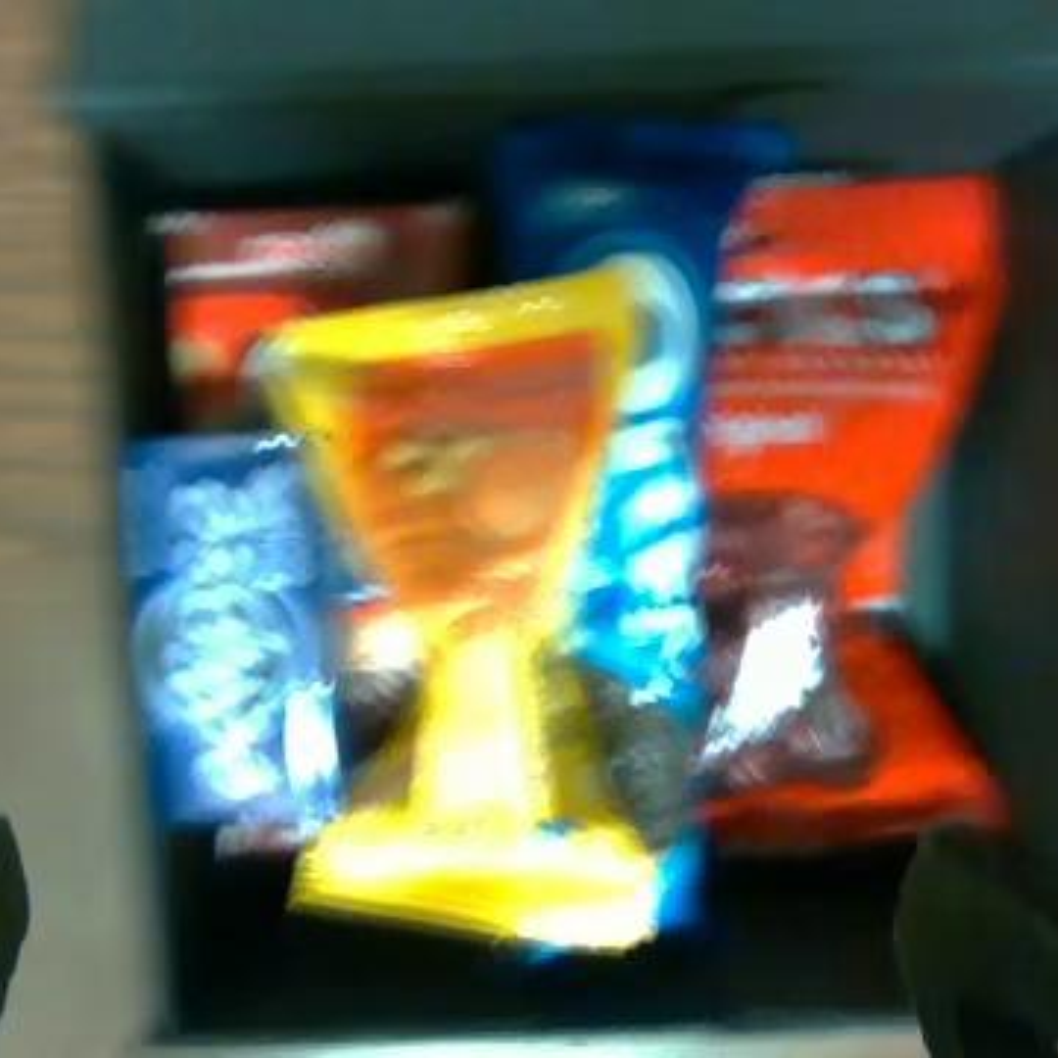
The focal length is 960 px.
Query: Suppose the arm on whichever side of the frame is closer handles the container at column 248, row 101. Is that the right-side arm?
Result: no
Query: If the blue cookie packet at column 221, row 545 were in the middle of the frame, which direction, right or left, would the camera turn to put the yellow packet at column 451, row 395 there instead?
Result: right
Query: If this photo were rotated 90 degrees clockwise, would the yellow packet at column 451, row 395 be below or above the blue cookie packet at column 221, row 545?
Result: below
